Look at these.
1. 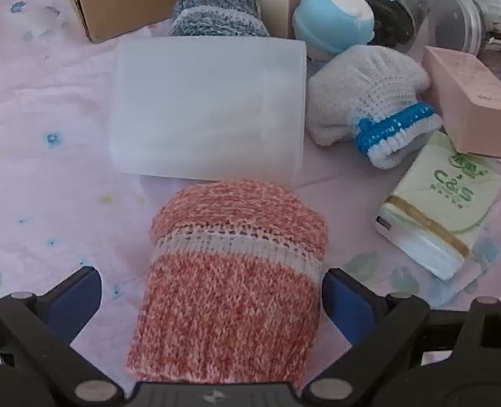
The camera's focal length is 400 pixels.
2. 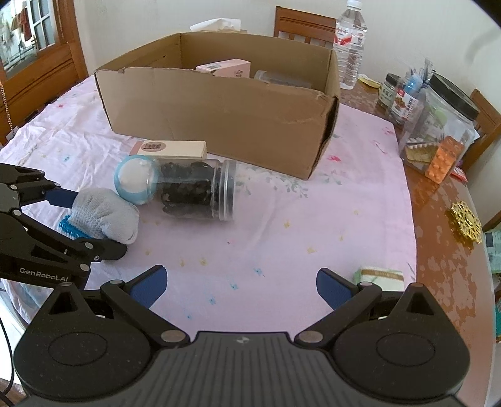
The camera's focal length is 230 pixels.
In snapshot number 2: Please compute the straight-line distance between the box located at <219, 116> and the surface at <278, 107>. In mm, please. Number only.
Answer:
62
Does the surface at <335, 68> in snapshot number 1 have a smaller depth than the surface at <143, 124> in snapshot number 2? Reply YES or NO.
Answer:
YES
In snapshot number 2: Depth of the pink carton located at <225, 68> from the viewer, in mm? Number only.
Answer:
255
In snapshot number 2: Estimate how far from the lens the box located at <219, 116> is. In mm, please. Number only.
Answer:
217
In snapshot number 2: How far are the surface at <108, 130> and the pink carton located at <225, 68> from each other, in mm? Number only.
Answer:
203
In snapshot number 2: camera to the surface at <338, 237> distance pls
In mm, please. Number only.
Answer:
211
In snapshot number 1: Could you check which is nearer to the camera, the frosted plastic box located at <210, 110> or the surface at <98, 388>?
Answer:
surface at <98, 388>
